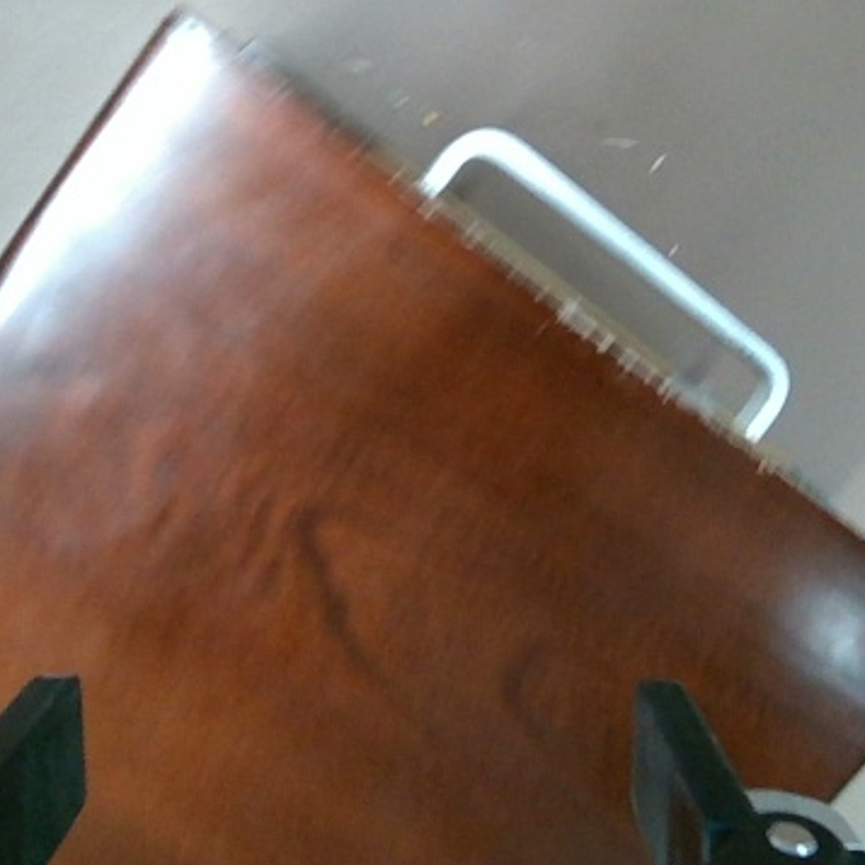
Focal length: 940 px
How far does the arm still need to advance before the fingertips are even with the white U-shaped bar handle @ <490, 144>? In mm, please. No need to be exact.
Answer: 330 mm
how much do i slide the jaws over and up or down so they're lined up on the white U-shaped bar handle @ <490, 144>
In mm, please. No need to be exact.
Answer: Right: 46 mm, up: 138 mm
